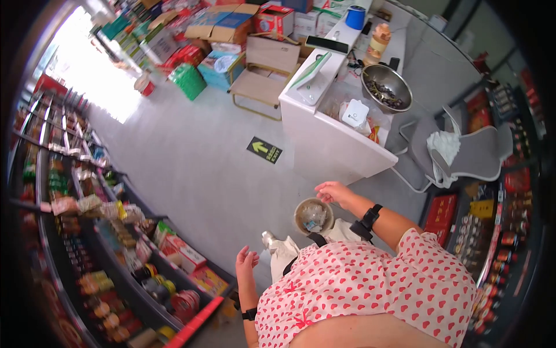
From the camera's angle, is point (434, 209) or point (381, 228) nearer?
point (381, 228)

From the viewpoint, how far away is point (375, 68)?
1.775 ft

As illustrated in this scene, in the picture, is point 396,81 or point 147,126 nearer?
point 396,81

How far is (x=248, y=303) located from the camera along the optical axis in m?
0.409

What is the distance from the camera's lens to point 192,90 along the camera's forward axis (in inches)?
53.16

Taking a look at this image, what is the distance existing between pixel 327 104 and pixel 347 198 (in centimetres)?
34.7

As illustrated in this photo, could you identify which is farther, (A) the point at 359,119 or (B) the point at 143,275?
(B) the point at 143,275

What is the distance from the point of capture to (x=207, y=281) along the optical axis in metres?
0.989

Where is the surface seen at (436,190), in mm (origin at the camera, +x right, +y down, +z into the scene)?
(1249, 79, 1019)

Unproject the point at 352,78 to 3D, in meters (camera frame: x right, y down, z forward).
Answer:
(0.313, -0.447, 0.637)

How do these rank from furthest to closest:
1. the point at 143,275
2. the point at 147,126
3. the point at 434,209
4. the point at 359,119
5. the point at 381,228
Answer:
the point at 147,126, the point at 434,209, the point at 143,275, the point at 359,119, the point at 381,228

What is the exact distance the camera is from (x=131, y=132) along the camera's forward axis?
1.431 m

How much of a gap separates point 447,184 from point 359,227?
830mm

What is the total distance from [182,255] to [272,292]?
1.043 metres

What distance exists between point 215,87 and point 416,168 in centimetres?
195.7

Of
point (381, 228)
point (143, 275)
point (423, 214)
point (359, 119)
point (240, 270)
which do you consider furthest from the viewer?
point (423, 214)

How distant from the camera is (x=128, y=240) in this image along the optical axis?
30.06 inches

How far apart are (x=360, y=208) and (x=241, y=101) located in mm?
1404

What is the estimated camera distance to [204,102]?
4.857 feet

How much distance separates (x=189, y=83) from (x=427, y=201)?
7.753 ft

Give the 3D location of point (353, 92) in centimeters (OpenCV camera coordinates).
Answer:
(28.9, -35.0, 60.0)

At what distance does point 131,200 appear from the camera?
126.4 cm

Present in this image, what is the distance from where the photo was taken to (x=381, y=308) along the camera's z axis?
150mm
